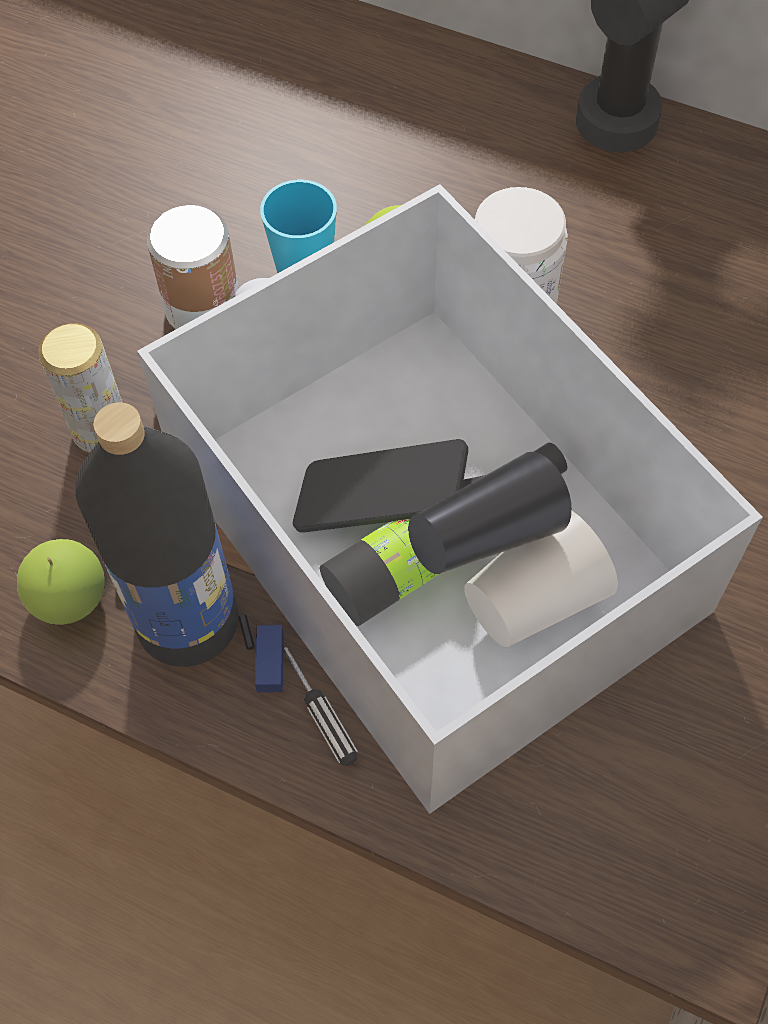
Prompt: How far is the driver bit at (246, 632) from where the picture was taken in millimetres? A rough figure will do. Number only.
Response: 1094

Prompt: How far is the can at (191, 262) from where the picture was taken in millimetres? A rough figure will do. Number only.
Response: 1154

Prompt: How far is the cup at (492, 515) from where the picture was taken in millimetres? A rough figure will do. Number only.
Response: 981

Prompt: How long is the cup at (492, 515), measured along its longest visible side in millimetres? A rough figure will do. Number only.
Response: 128

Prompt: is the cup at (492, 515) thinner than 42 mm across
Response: no

